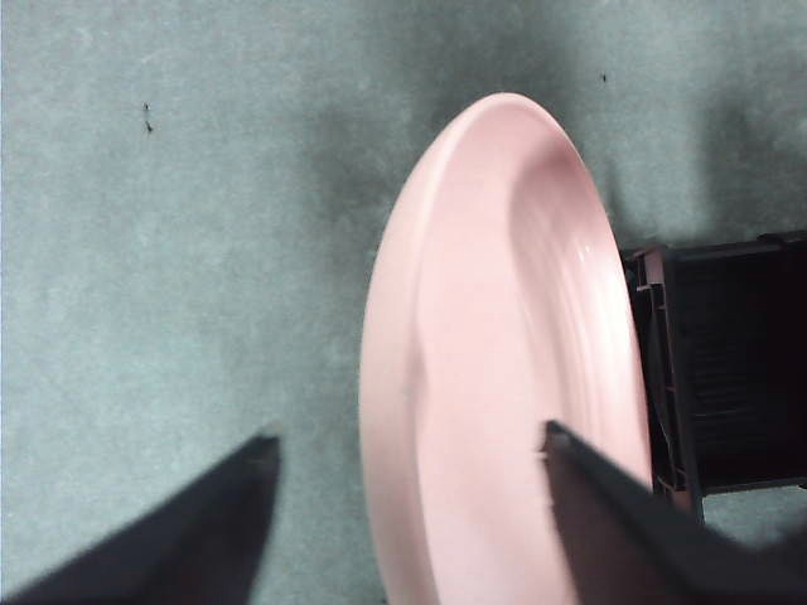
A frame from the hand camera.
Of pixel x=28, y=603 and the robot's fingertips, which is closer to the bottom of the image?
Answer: Pixel x=28, y=603
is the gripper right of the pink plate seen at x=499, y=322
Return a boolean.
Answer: False
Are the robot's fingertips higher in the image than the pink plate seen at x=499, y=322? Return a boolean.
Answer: False
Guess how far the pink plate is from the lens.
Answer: 216 mm
